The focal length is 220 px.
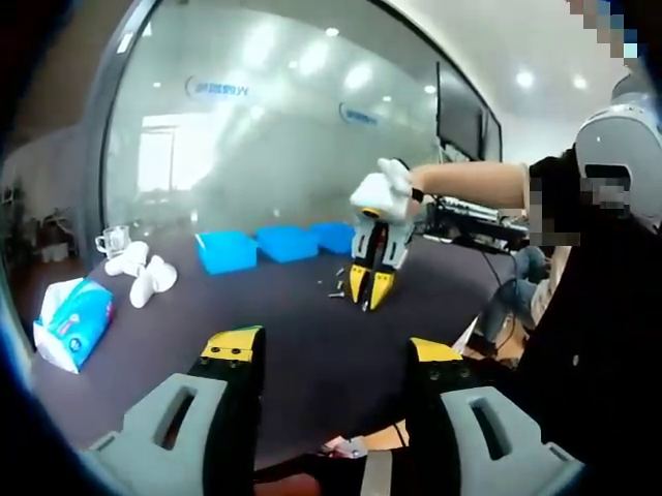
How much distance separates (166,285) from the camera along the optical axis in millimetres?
288

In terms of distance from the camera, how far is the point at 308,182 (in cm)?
86.7

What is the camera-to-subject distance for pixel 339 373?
0.632 feet

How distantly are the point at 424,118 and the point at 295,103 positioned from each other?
3.219 feet

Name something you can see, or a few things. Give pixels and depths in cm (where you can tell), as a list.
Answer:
- tissue pack (72, 322)
- scattered hardware (339, 283): 40.5 cm
- glass cup (112, 244)

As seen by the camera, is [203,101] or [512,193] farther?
[203,101]

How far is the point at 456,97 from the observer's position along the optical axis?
767 millimetres

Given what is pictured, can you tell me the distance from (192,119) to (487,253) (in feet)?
3.726

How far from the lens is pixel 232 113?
60.4 centimetres

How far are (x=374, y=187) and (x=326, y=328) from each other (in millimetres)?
191

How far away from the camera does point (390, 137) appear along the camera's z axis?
1095 millimetres

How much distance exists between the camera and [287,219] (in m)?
0.847

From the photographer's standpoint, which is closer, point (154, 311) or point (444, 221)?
point (154, 311)

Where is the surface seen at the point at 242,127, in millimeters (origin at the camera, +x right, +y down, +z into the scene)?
(-330, -402, 644)

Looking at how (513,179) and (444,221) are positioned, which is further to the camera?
(444,221)

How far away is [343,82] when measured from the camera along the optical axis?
828 mm

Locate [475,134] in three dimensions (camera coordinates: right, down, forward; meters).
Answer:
(0.792, -0.612, 0.956)

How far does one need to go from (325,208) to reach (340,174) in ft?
0.564
